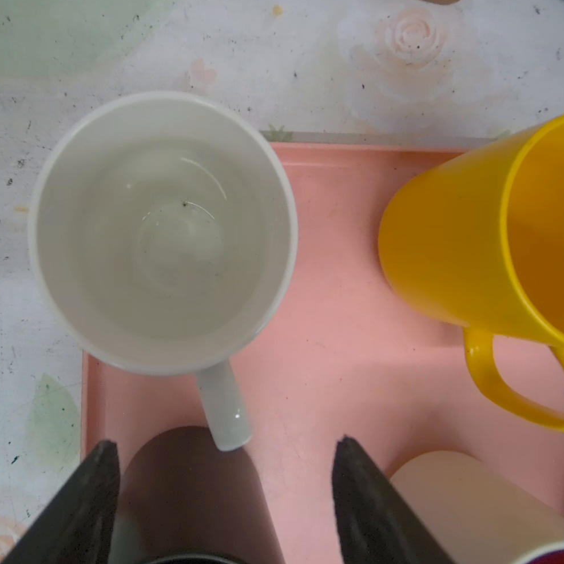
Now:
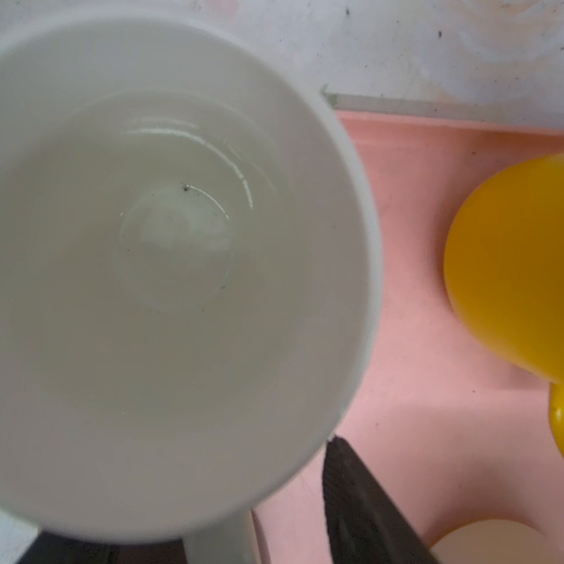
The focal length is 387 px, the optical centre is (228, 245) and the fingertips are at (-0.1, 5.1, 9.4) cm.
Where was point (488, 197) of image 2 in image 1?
[402, 197]
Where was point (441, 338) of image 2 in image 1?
[384, 308]
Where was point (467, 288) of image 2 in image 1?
[392, 262]
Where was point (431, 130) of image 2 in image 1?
[360, 153]
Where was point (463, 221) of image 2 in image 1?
[389, 217]
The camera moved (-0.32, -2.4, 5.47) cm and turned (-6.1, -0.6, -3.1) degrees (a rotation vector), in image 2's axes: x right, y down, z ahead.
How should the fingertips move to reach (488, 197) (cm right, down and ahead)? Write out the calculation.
Match in image 1: (402, 197)
Lens distortion: small
Corrected for the turn = (402, 197) rotated by (6.1, 0.6, 3.1) degrees = (414, 164)
Parallax in x = 414 - 488 = -74 px
Pixels from centre = 414 - 228 = 186 px
Depth = (focal length × move right - pixels from centre × move ahead) / parallax = (387 × (-0.32) - 186 × 5.47) / (-74) = (-123.84 - 1017.42) / (-74) = -1141.26 / (-74) = 15.4 cm
Right of the camera = (x - centre x) × depth / focal length = (488 - 228) × 15.4 / 387 = 10.3 cm
Down from the camera = (y - centre y) × depth / focal length = (197 - 245) × 15.4 / 387 = -1.9 cm
Offset = (right, down, depth) - fingertips = (10.3, -1.9, 15.4) - (-0.1, 5.1, 9.4) = (10.4, -7.0, 6.0) cm
Between the fingers? no
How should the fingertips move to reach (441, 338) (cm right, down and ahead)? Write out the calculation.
Match in image 1: (384, 308)
Lens distortion: small
Corrected for the turn = (384, 308) rotated by (6.1, 0.6, 3.1) degrees = (384, 275)
Parallax in y = 275 - 338 = -63 px
Pixels from centre = 275 - 245 = 30 px
Depth = (focal length × move down - pixels from centre × move ahead) / parallax = (387 × (-2.4) - 30 × 5.47) / (-63) = (-928.8 - 164.1) / (-63) = -1092.9 / (-63) = 17.3 cm
Right of the camera ≈ 9.6 cm
Down from the camera ≈ 3.9 cm
Offset = (right, down, depth) - fingertips = (9.6, 3.9, 17.3) - (-0.1, 5.1, 9.4) = (9.7, -1.2, 7.9) cm
Between the fingers? no
